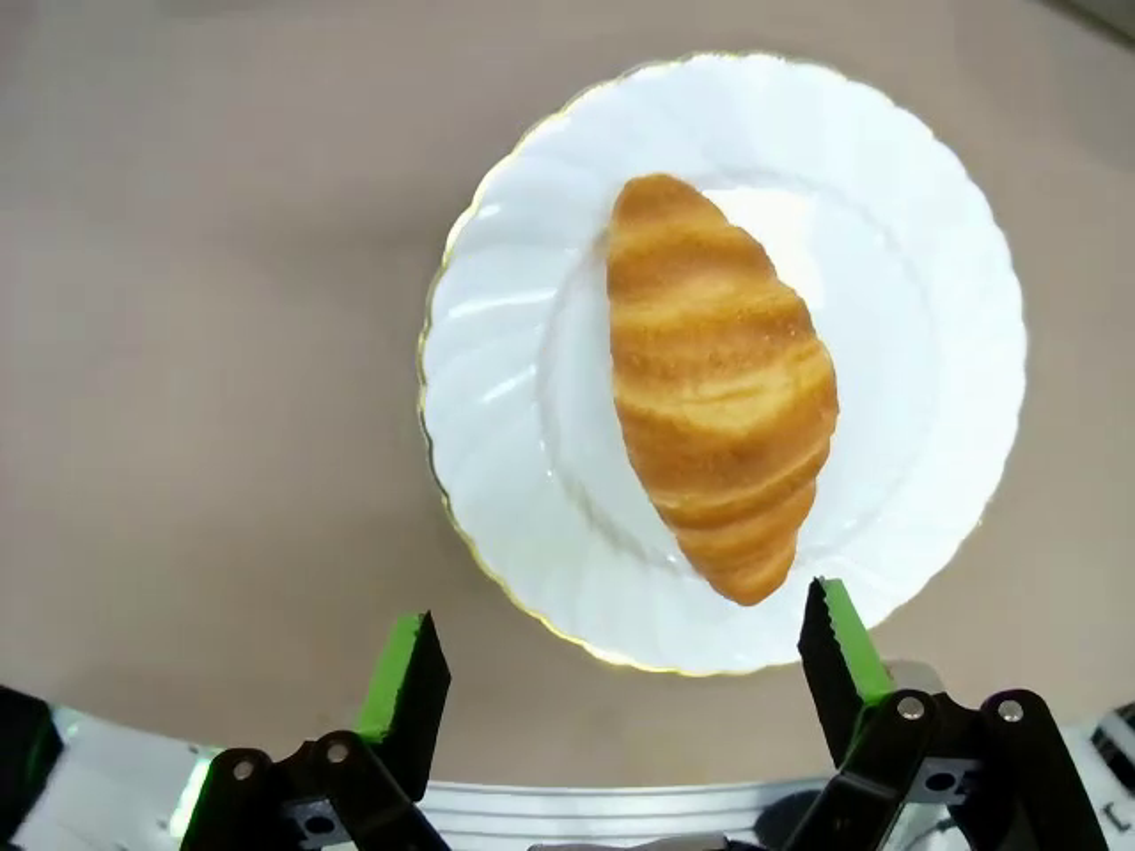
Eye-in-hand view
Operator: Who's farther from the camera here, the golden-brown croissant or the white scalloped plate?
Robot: white scalloped plate
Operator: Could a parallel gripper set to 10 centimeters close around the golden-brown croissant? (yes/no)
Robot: yes
